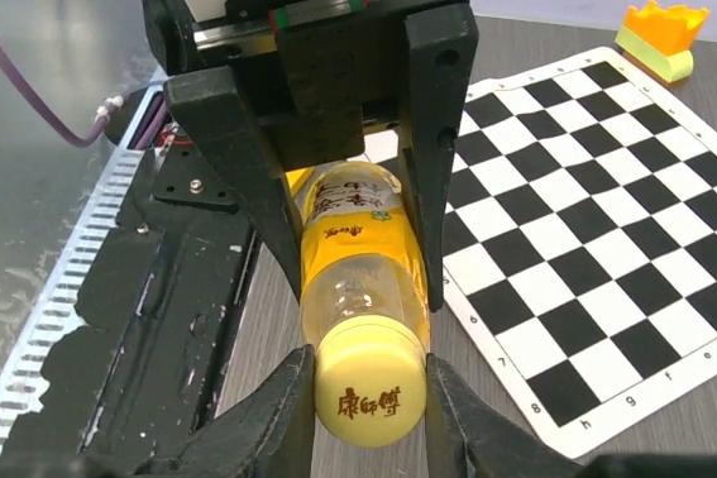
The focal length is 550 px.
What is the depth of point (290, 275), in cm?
22.1
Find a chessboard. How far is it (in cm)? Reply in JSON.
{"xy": [641, 259], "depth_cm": 42.2}
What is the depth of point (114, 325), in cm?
36.2
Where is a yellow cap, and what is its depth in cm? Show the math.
Pixel: (369, 353)
Opposite edges: (370, 315), (370, 447)
Span in pixels = 447 - 315 = 132 px
Real span ≈ 3.5 cm
Depth = focal length × real span / span in pixels = 550 × 3.5 / 132 = 14.6 cm
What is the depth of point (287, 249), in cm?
21.4
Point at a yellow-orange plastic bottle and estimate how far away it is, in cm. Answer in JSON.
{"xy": [366, 319], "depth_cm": 14.5}
